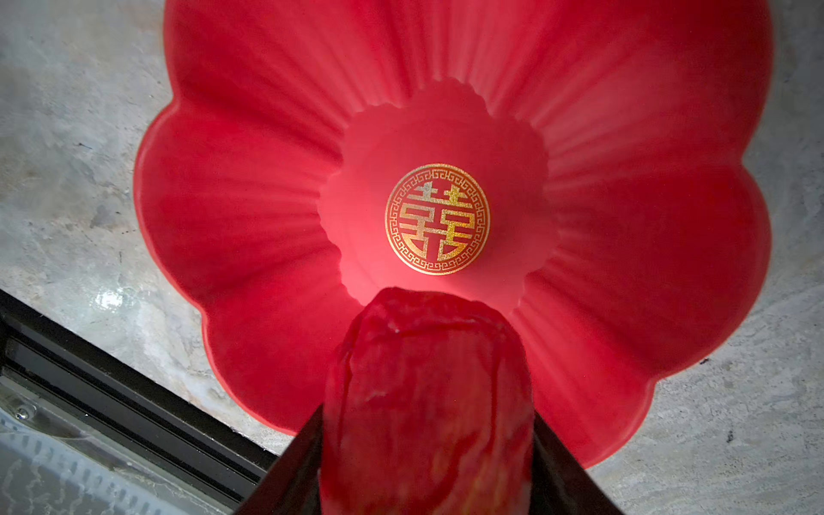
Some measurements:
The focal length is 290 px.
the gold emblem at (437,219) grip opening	62 millimetres.
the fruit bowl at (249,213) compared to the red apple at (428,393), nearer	The red apple.
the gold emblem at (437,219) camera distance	170 millimetres.
